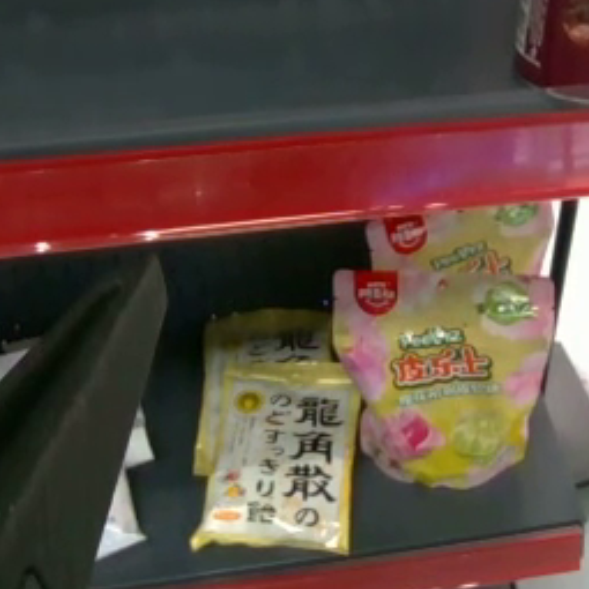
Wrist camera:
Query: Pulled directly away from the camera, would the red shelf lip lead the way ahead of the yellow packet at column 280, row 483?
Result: No
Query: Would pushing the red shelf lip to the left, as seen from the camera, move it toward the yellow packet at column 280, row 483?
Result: No
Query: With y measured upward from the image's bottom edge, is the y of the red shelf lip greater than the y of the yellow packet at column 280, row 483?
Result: Yes
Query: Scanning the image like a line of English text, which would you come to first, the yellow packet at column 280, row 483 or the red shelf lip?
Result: The red shelf lip
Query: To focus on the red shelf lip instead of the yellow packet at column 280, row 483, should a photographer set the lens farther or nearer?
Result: Nearer
